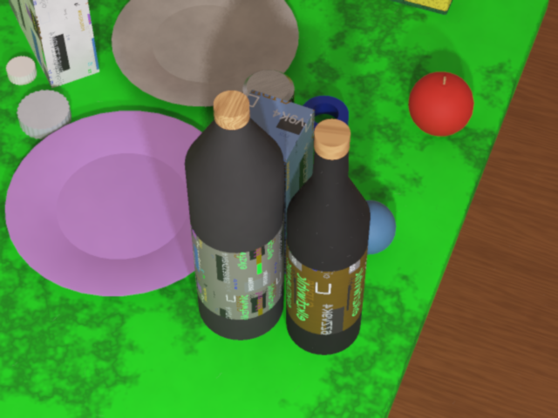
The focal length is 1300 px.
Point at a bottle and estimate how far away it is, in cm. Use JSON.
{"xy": [326, 249], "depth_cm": 114.9}
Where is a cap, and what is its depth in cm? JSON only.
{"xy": [21, 70], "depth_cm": 151.0}
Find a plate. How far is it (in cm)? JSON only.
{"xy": [106, 204], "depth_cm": 140.6}
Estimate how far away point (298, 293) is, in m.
1.23
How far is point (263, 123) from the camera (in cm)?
122.9
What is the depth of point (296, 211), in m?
1.15
